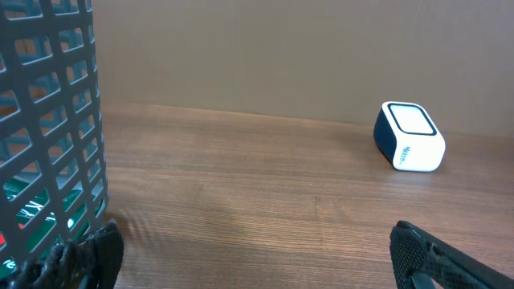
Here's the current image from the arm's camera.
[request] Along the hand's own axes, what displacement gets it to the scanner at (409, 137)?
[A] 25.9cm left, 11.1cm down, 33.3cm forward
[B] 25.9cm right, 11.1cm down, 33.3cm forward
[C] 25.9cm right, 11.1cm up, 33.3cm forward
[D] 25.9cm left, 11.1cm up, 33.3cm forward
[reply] B
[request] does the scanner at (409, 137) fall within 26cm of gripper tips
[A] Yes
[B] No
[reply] B
